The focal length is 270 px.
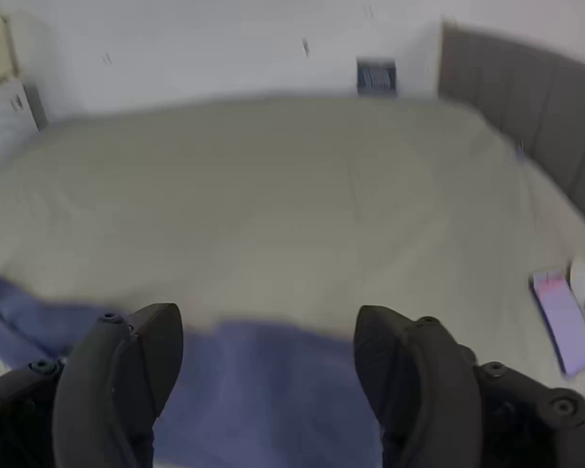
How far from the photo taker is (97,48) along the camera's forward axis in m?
0.851

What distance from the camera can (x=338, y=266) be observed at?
0.360 m

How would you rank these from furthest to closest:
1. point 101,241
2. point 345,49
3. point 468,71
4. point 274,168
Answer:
point 345,49, point 468,71, point 274,168, point 101,241

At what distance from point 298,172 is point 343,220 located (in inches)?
6.06

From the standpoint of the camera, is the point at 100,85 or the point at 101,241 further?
the point at 100,85

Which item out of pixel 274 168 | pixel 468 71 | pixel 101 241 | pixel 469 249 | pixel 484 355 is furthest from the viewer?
pixel 468 71

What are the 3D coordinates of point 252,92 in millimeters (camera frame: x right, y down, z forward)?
(-169, -609, 1052)

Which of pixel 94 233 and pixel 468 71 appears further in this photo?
pixel 468 71

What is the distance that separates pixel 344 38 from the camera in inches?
34.99

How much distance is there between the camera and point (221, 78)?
3.285ft

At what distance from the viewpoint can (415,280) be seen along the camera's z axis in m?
0.335

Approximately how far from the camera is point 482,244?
1.163 ft

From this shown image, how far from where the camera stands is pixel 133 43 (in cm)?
86.3

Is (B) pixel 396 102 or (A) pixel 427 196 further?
(B) pixel 396 102

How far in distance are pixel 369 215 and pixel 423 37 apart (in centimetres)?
99.8

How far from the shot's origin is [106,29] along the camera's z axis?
0.791 m

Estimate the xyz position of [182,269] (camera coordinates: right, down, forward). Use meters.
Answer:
(-0.153, 0.053, 0.359)

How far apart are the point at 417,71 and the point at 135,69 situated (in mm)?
1307

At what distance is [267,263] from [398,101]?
0.782 m

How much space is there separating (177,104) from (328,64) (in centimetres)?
67.9

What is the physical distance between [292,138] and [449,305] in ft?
1.662

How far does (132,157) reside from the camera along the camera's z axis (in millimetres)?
603

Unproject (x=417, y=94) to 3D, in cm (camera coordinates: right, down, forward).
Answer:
(58.6, -60.7, 103.1)
